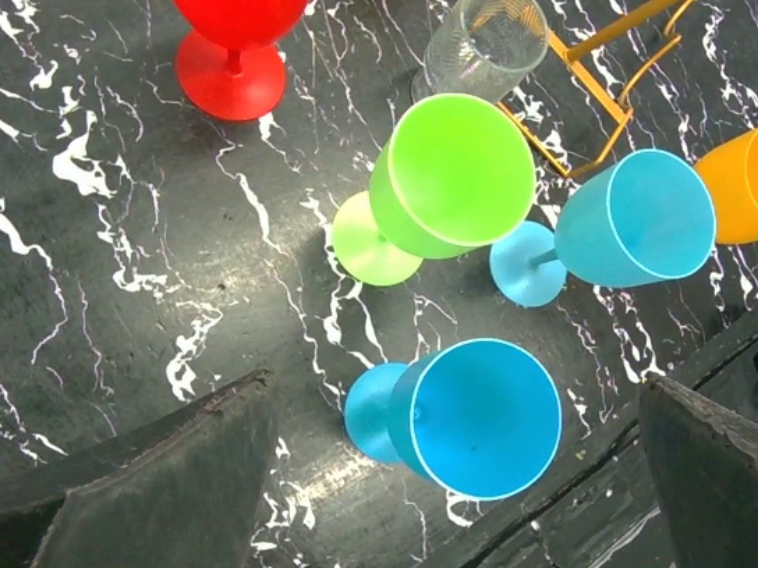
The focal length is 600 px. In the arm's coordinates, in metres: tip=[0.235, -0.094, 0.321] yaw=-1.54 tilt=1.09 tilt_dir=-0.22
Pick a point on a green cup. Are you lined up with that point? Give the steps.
Green cup: at (446, 198)
Where the gripper would land, going straight down: (279, 397)
Gap right in the picture ≈ 0.080 m
Gap up in the picture ≈ 0.123 m
Picture right, in the arm's axes = (cos(yaw), sin(yaw)) = (cos(-1.54), sin(-1.54)) = (0.031, -1.000)
Picture up, in the arm's axes = (-sin(yaw), cos(yaw)) = (1.000, 0.031)
Move = gap right × picture right + gap up × picture up = 0.080 × (0.031, -1.000) + 0.123 × (1.000, 0.031) = (0.125, -0.076) m
Goal = tip + move = (0.235, -0.094) + (0.125, -0.076) = (0.360, -0.170) m
Distance to move = √(0.125² + (-0.076)²) = 0.146 m
Lined up (within 0.02 m)? 0.146 ≥ 0.02, so no
